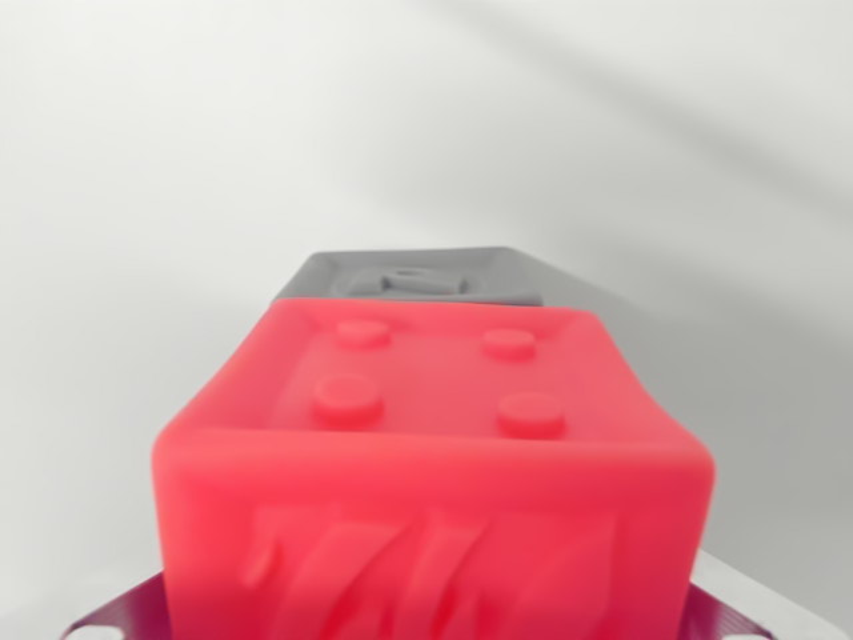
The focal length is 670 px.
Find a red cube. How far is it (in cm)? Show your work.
Pixel: (432, 467)
Endpoints: (153, 469), (713, 469)
Size in the image = 713 - 153 = 560 px
True size ≈ 5.6 cm
Distance = focal length × true size / size in the image = 670 × 5.6 / 560 = 6.7 cm
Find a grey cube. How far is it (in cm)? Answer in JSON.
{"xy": [432, 278], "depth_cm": 14.9}
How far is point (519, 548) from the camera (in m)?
0.070
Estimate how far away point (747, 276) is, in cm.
18.1
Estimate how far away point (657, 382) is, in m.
0.190
